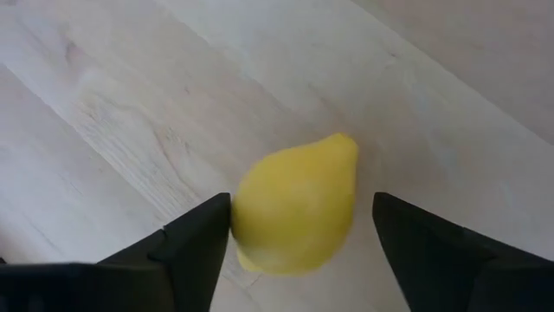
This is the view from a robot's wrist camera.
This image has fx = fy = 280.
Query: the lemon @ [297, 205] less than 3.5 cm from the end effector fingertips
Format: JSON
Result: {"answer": true}
